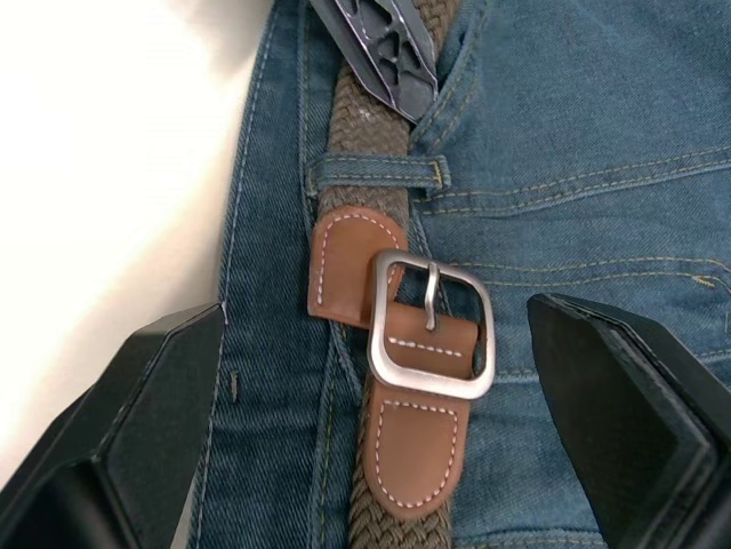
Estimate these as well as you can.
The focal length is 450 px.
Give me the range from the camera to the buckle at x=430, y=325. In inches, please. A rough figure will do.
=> roughly 5in
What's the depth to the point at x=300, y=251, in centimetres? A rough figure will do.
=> roughly 14cm
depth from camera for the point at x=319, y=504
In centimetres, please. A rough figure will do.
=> roughly 11cm
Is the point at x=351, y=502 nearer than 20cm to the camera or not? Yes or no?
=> yes
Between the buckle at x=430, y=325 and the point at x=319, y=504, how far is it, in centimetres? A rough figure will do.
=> roughly 5cm
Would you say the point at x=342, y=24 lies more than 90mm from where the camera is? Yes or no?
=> yes
